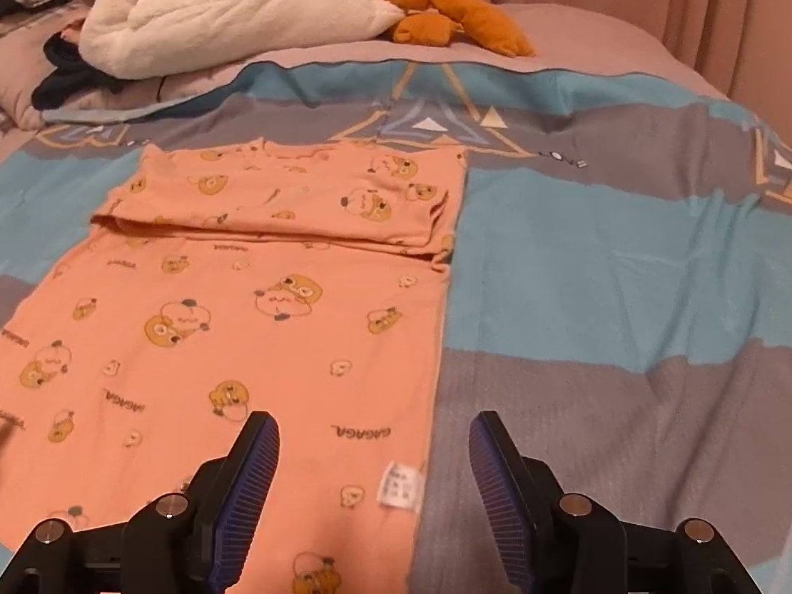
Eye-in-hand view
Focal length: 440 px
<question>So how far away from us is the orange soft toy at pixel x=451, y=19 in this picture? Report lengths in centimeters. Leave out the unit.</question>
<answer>64.9</answer>
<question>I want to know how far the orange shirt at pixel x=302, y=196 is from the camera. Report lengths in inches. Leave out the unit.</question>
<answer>15.5</answer>
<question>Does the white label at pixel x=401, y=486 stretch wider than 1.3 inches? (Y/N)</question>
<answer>N</answer>
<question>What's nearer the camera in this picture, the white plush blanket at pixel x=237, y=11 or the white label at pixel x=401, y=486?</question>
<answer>white label</answer>
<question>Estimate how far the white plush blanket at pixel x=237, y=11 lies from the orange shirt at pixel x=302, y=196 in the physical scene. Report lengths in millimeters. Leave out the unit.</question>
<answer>390</answer>
